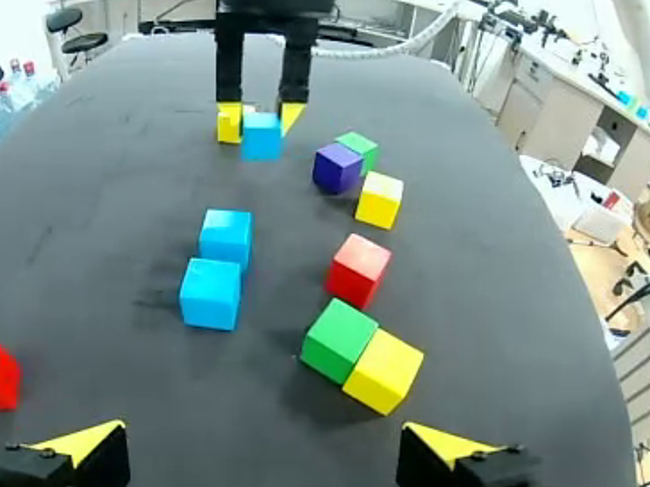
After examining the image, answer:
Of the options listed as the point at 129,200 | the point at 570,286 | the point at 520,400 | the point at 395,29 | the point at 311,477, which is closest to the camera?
the point at 311,477

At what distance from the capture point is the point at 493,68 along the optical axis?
2075mm

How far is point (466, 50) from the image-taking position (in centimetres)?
231.3

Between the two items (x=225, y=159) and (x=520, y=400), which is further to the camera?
(x=225, y=159)

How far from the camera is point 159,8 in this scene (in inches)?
96.94

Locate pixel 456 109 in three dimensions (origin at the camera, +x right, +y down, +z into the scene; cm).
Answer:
(21.1, -21.3, 54.4)

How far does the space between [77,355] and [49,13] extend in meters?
2.982

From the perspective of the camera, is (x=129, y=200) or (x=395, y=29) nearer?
(x=129, y=200)

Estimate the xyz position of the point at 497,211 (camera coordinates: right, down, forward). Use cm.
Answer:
(18.1, -3.7, 36.4)

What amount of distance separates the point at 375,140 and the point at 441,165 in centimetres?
7.9

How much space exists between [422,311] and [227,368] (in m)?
0.137

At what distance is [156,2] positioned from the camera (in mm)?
2425

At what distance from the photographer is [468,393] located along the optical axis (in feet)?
0.703

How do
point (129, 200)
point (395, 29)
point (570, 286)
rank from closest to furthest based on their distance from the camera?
point (129, 200)
point (570, 286)
point (395, 29)

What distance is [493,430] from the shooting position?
0.198 meters

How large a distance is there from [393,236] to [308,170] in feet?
0.343

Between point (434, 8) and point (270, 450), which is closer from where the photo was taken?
point (270, 450)

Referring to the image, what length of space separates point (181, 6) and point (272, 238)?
3.125 meters

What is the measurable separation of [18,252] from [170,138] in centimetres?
19.5

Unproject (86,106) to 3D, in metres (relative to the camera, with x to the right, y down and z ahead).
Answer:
(-0.306, -0.197, 0.407)

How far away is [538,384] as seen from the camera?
22.7 centimetres

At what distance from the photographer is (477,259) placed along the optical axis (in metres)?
0.304

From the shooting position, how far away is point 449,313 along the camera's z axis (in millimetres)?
258
